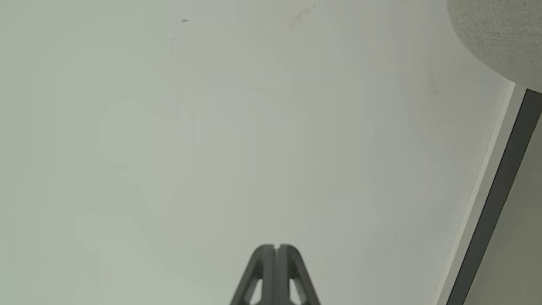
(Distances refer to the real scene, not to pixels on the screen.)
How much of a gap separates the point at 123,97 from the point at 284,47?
0.854ft

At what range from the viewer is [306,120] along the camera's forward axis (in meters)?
0.649

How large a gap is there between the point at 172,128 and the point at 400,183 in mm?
410

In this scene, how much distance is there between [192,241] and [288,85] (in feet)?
1.089

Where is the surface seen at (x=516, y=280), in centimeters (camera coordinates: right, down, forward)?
(45.0, 22.8, 64.3)

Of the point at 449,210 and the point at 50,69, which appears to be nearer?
the point at 50,69

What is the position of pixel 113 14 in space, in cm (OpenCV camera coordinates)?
(-22.4, -19.2, 59.0)

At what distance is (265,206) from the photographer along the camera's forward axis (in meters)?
0.691

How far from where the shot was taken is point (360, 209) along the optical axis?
27.65 inches

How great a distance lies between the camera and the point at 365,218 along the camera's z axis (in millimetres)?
709

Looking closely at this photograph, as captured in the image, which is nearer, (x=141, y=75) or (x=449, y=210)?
(x=141, y=75)

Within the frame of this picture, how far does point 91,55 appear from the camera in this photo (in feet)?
1.981

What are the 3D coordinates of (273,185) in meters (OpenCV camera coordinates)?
(0.003, 0.058, 0.680)

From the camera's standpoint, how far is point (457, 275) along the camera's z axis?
744mm

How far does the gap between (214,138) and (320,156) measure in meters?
0.183

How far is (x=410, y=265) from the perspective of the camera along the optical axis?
0.746 m

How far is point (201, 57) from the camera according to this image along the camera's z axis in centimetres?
61.4

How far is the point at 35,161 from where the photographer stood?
25.31 inches

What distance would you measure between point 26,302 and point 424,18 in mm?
883

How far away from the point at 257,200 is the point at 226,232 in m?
0.088
